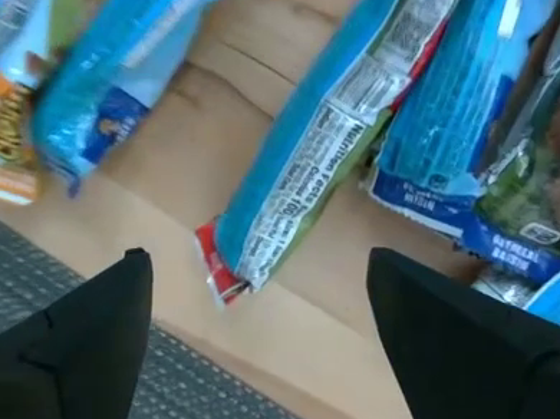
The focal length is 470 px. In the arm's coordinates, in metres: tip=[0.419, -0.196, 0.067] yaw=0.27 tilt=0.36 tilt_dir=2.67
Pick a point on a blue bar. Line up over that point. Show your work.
Blue bar: at (309, 174)
Spot straight below the gripper: (299, 232)
Error right in the image ≈ 0.003 m
Error up in the image ≈ 0.020 m
Image right, in the arm's axes = (cos(yaw), sin(yaw)) = (cos(0.27), sin(0.27)) = (0.964, 0.267)
Image up, in the arm's axes = (-sin(yaw), cos(yaw)) = (-0.267, 0.964)
Move = error right × image right + error up × image up = 0.003 × (0.964, 0.267) + 0.020 × (-0.267, 0.964) = (-0.002, 0.020) m
Target = tip + move = (0.419, -0.196) + (-0.002, 0.020) = (0.417, -0.176) m
Distance to move = √((-0.002)² + 0.020²) = 0.02010 m
Lined up before moving (within 0.02 m)? 0.02010 ≥ 0.02, so no
